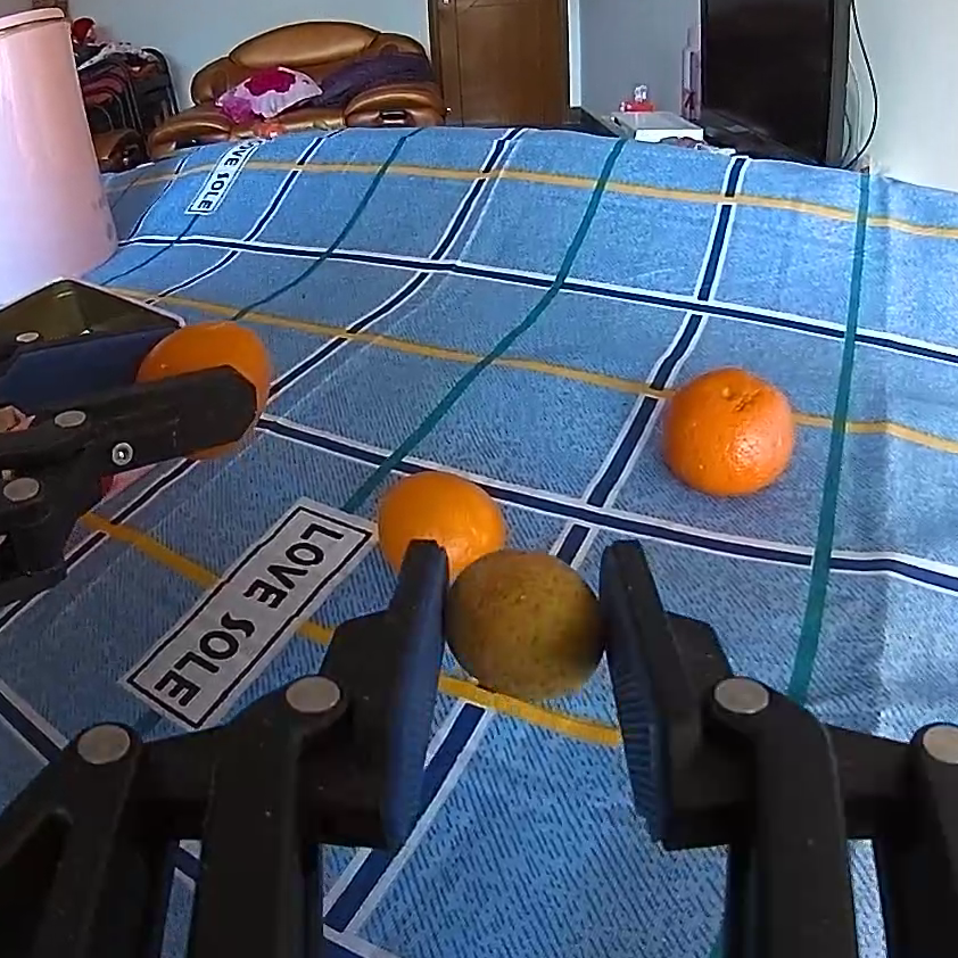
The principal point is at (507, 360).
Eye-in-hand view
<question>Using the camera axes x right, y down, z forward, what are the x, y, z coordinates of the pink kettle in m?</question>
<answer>-0.365, -0.142, 0.412</answer>
